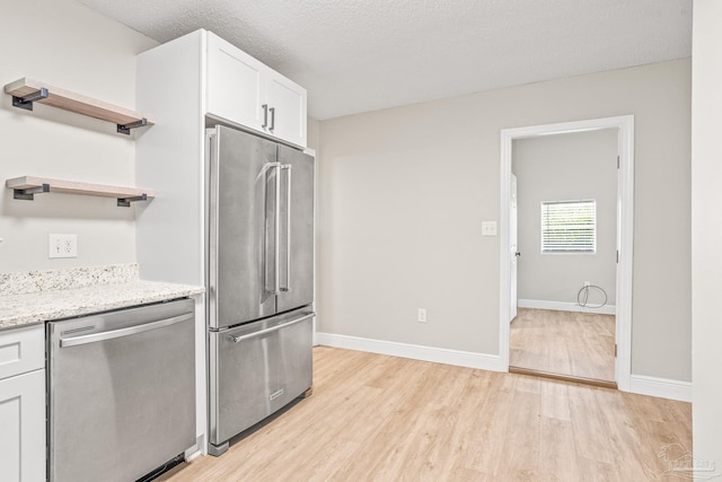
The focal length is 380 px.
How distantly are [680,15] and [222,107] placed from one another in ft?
8.70

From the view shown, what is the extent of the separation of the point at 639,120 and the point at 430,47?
5.50ft

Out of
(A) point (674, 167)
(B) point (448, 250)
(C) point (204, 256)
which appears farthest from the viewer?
(B) point (448, 250)

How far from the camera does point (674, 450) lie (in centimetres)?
209

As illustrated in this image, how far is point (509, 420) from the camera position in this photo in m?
2.44

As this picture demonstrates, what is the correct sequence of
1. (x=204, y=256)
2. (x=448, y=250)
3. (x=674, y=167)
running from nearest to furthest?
(x=204, y=256) < (x=674, y=167) < (x=448, y=250)

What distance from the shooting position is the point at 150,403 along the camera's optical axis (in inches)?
68.7

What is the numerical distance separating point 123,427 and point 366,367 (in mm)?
2107

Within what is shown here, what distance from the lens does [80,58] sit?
6.66 feet

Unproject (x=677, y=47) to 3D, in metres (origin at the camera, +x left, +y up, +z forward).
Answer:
(-2.12, 1.29, 2.55)

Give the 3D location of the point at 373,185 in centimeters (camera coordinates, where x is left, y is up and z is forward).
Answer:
(-13, 56, 386)

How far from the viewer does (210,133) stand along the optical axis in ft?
6.66

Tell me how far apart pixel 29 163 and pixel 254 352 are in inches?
58.1

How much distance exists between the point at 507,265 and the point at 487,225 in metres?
0.39

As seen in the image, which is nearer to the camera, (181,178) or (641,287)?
(181,178)

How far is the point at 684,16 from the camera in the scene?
219 cm

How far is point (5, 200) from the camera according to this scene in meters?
1.76

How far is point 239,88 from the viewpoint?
221cm

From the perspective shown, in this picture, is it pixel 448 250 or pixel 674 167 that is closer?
pixel 674 167

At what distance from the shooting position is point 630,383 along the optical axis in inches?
113

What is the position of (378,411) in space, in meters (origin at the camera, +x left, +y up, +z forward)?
(-0.12, -1.15, 2.56)

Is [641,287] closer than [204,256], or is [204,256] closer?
[204,256]

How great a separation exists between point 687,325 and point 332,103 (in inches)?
132
